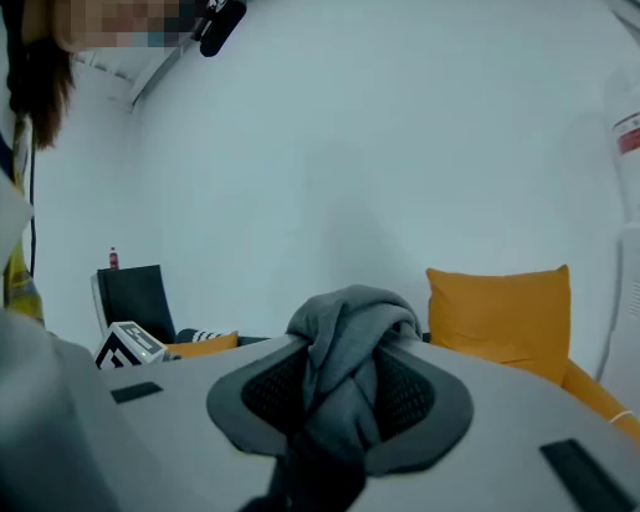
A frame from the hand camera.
Could you check which is nearer to the camera, the surface at (215, 150) or the surface at (493, 209)?
The nearer one is the surface at (493, 209).
depth of the surface at (372, 131)
About 46.7 centimetres.
Does the surface at (388, 143) or the surface at (188, 307) sit farther from the camera?
The surface at (188, 307) is the farther one.
